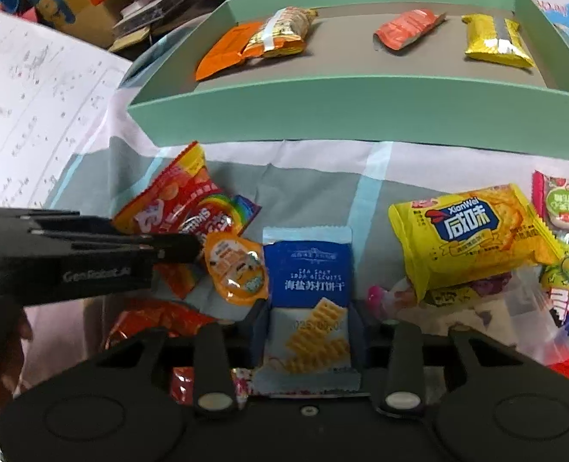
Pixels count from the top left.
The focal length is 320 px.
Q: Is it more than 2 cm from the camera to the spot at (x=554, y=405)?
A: yes
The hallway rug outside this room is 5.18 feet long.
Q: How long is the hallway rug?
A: 5.18 feet
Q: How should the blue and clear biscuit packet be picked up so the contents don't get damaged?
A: Grip it gently by its sides, because the biscuits inside could crumble if squeezed hard.
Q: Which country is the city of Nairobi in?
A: Kenya
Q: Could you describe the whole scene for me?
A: Black gripper fingers reach over a striped cloth scattered with colorful snack packets, including a blue one and a yellow one. Behind them is a shallow green box holding a few more wrapped snacks. Another black device with white lettering comes in from the left.
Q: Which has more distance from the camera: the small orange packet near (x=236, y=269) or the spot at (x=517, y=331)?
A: the small orange packet near (x=236, y=269)
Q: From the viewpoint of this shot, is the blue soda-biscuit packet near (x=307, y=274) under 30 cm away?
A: yes
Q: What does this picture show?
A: It shows a black gripper over an assortment of wrapped snacks on a striped cloth, with a green box of more snacks behind them.
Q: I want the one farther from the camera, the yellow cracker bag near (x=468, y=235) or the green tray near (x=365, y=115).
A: the green tray
